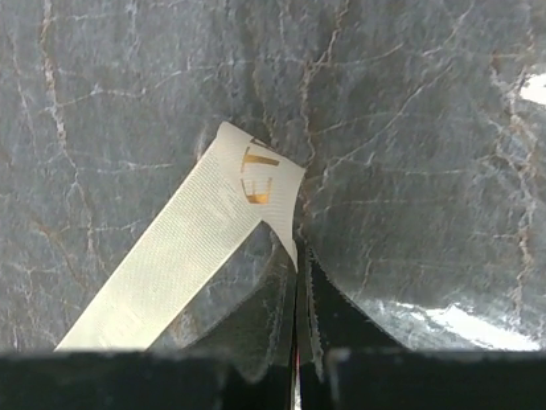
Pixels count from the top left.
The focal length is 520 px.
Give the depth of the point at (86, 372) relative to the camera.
It's 3.5cm away.

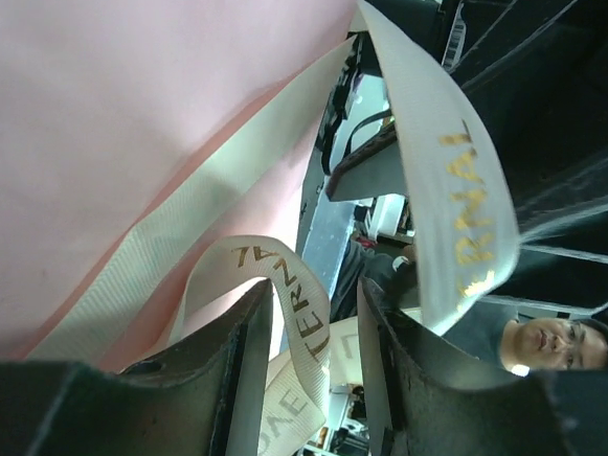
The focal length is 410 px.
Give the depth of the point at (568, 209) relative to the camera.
It's 9.6cm away.

